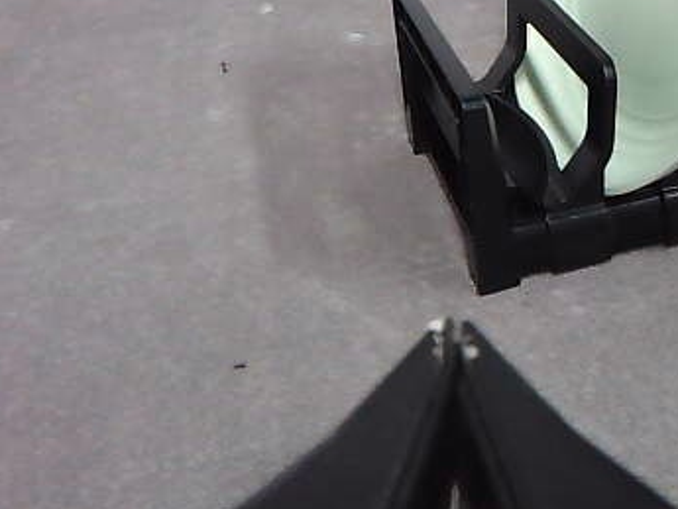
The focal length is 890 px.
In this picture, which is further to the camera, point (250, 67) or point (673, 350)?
point (250, 67)

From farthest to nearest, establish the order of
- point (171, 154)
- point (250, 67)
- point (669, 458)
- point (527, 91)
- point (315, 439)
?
1. point (250, 67)
2. point (171, 154)
3. point (527, 91)
4. point (315, 439)
5. point (669, 458)

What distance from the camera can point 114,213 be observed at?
0.402 meters

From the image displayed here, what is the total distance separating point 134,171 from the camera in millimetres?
428

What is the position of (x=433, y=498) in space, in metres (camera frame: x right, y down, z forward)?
(0.011, 0.028, 0.107)

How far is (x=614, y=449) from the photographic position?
0.261 m

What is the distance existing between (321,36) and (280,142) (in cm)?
11.9

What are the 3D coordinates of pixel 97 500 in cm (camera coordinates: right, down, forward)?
(-6.9, 7.1, 28.1)

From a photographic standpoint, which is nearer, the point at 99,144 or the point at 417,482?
the point at 417,482

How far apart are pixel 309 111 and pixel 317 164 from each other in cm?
5.1

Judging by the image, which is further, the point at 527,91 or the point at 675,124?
the point at 527,91

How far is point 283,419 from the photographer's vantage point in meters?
0.292

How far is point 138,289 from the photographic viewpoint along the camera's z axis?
14.02 inches

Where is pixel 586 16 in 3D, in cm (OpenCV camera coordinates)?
(10.8, -10.4, 37.5)

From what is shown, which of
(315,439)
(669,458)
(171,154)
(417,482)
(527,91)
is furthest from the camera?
(171,154)

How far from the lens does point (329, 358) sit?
0.310 metres

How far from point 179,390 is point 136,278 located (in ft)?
0.223

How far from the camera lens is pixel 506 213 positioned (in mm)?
311

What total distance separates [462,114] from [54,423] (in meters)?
0.164

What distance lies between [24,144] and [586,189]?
0.944ft

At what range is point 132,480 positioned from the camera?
0.931 ft

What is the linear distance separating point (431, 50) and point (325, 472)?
24.9 cm

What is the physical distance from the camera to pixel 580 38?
1.005ft
